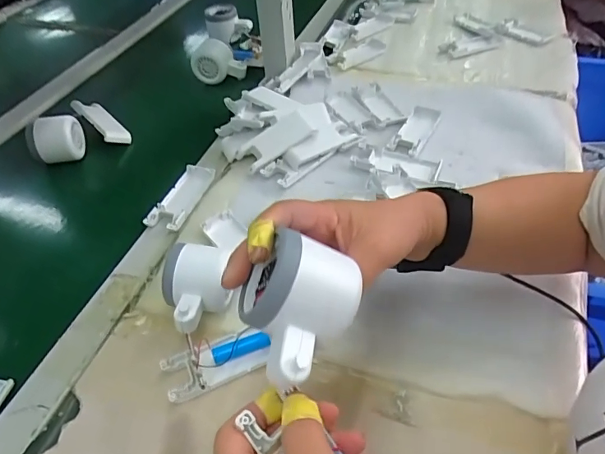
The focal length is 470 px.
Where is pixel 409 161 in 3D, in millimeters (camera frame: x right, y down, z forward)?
(131, -80, 571)

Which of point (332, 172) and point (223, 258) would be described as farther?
point (332, 172)

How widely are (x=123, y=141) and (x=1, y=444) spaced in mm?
382

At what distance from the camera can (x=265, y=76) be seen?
0.73 meters

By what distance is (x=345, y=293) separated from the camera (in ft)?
0.88

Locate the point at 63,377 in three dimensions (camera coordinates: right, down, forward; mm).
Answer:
(-205, 129, 400)

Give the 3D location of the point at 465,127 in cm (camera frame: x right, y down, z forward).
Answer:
(21.1, -12.8, 60.5)

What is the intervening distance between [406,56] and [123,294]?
0.56 metres

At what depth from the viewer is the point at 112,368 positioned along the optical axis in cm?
40.4

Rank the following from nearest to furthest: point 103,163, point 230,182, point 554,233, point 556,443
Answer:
point 556,443
point 554,233
point 230,182
point 103,163

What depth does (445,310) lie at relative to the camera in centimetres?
43.8

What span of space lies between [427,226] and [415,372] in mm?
134

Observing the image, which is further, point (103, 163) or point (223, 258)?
point (103, 163)

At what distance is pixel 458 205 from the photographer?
0.35 meters

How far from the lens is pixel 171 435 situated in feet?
1.20

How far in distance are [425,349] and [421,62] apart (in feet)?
1.63

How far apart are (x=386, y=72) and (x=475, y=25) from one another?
0.21 m

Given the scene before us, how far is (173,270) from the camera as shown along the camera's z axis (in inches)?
16.40

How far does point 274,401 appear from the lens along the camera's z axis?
264 mm

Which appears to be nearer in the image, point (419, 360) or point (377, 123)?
point (419, 360)

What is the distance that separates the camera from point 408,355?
1.335ft

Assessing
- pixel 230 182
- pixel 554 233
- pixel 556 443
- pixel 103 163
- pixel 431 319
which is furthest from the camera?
pixel 103 163

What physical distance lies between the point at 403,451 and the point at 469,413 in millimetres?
62
